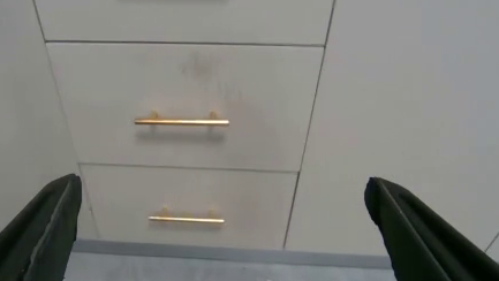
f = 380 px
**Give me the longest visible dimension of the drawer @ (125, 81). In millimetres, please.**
about 393 mm

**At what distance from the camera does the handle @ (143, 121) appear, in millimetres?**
about 594 mm

